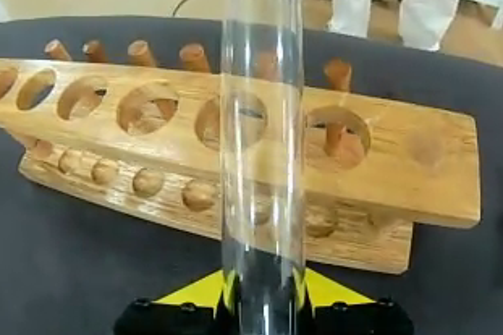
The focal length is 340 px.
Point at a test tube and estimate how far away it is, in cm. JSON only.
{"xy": [261, 110], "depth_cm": 8.8}
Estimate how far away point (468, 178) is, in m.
0.08
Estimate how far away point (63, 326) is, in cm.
14.5
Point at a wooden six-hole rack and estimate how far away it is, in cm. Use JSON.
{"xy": [118, 136], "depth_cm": 9.9}
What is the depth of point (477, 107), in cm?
19.6
